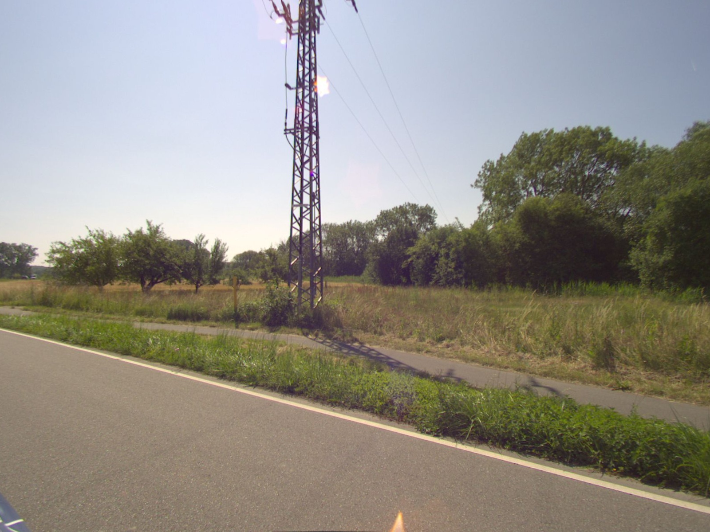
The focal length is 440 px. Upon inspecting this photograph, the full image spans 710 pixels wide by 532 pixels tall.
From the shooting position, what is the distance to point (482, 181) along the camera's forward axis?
60.1 meters

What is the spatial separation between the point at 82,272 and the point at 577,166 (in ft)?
142

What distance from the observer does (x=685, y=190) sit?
28.4 m

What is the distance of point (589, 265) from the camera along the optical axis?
35.5 meters

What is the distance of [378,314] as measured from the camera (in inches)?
551

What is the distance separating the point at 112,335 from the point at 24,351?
5.47ft

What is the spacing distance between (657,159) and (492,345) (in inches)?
1354

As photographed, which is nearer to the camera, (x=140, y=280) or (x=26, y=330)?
(x=26, y=330)

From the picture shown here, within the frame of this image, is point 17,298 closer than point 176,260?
Yes

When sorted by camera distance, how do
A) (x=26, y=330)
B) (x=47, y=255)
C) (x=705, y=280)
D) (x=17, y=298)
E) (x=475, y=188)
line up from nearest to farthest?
(x=26, y=330)
(x=705, y=280)
(x=17, y=298)
(x=47, y=255)
(x=475, y=188)

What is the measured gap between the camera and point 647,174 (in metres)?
35.0

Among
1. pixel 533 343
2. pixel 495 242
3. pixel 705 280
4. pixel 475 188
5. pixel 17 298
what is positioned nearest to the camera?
pixel 533 343

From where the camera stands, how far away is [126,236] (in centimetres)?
3392

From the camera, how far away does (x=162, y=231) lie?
38.6 m

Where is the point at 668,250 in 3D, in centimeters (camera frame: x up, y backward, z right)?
(96, -2907, 1965)

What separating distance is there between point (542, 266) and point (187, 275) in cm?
2847

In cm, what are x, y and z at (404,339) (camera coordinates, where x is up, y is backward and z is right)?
(-204, -1268, 139)

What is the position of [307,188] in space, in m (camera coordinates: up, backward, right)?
(2.78, -16.19, -1.77)

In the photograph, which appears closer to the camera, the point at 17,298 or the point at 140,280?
the point at 17,298

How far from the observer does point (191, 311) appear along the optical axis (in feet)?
58.5

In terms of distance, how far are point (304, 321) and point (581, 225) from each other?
29.4 metres

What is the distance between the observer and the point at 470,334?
1161 centimetres

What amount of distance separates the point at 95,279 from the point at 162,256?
5593 millimetres
